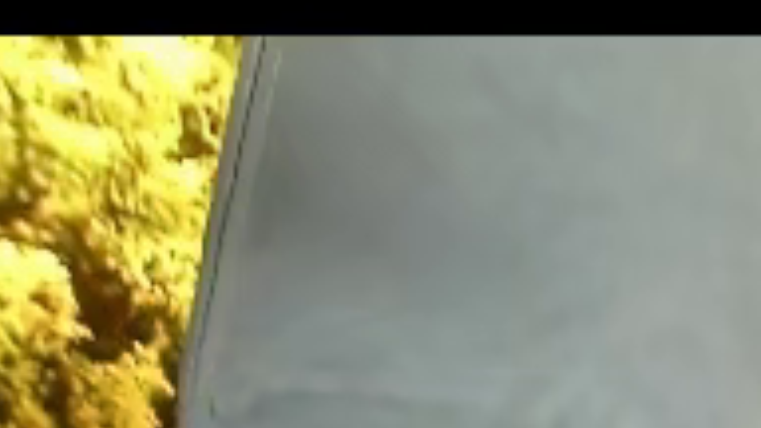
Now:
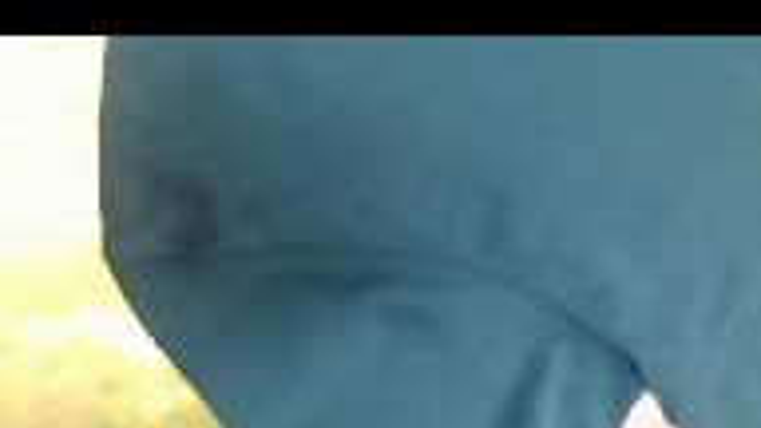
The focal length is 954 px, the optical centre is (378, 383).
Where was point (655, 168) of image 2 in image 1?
[630, 176]
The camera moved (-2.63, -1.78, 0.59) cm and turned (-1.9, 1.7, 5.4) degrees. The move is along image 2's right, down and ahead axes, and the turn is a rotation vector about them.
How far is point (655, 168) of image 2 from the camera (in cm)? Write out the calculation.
Match in image 1: (630, 176)
Lens distortion: small
Without the rotation = (630, 176) rotated by (1.9, -1.7, -5.4) degrees = (580, 123)
Shift in x = 580 − 655 = -75 px
Pixels from centre = 580 − 378 = 202 px
Depth = (focal length × move right − pixels from centre × move ahead) / shift = (954 × (-2.63) − 202 × 0.59) / (-75) = (-2509.02 − 119.18) / (-75) = -2628.2 / (-75) = 35.0 cm
